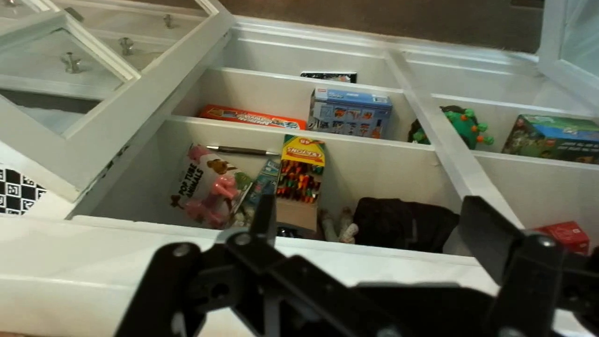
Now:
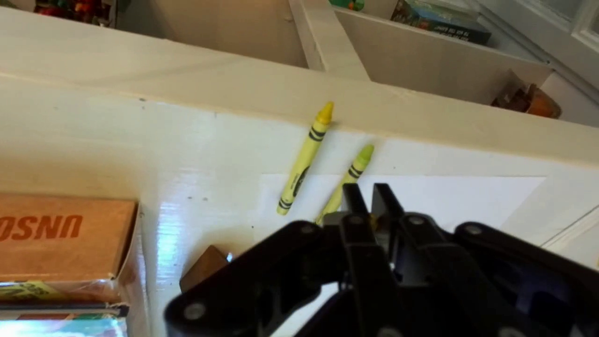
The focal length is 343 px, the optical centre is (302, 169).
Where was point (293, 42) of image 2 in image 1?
[437, 181]
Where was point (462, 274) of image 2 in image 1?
on the gripper
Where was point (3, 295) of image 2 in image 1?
out of view
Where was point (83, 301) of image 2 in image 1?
out of view
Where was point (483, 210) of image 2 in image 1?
out of view
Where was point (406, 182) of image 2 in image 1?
out of view
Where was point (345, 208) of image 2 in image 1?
on the gripper
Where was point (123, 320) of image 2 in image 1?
out of view
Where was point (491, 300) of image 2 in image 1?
on the gripper
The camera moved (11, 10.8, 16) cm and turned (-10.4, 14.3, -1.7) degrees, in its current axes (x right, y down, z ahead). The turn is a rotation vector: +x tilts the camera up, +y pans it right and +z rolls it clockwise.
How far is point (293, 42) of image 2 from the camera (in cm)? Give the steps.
Match in image 1: (437, 181)
Lens distortion: small
With the camera's turn undone = (437, 181) rotated by (10.4, -14.3, 1.7) degrees = (346, 122)
Parallax in y = 122 - 42 = 80 px
Pixels from centre = 122 - 169 = -47 px
Depth = (focal length * move down - pixels from centre * move ahead) / parallax = (343 * 10.8 - (-47) * 16) / 80 = (3704.4 - (-752)) / 80 = 4456.4 / 80 = 55.7 cm
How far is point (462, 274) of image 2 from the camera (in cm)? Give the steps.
Match in image 1: it moves with the camera, so can't triangulate
Estimated depth ~ 9.1 cm
